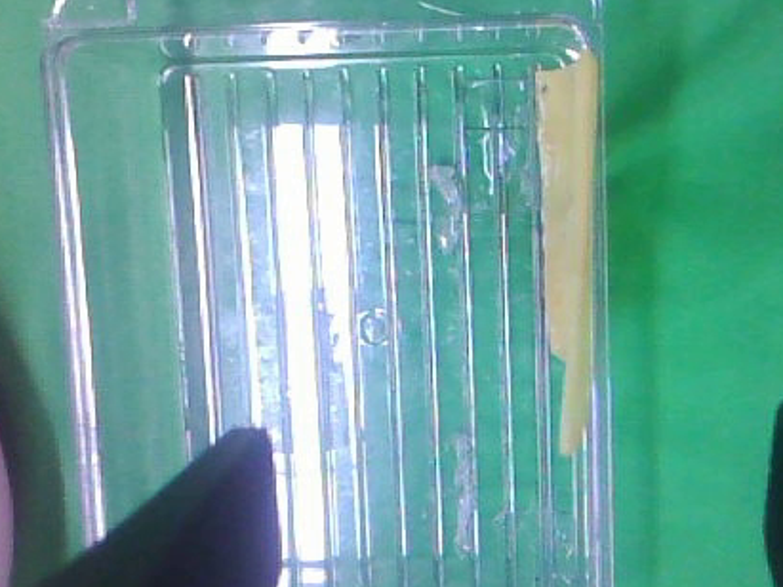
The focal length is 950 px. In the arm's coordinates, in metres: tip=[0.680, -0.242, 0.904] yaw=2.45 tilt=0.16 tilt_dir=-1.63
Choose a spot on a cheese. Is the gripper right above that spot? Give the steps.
Cheese: pixel (566, 252)
Going straight down, the gripper lands at: (542, 214)
Offset right in the picture ≈ 0.007 m
Offset up in the picture ≈ -0.008 m
Picture right, in the arm's axes = (cos(yaw), sin(yaw)) = (cos(2.45), sin(2.45)) = (-0.770, 0.638)
Picture up, in the arm's axes = (-sin(yaw), cos(yaw)) = (-0.638, -0.770)
Move = offset right × picture right + offset up × picture up = 0.007 × (-0.770, 0.638) + (-0.008) × (-0.638, -0.770) = (0.000, 0.011) m
Goal = tip + move = (0.680, -0.242) + (0.000, 0.011) = (0.680, -0.231) m
Length of the move = √(0.000² + 0.011²) = 0.011 m
Lined up (within 0.02 m)? 0.011 < 0.02, so yes
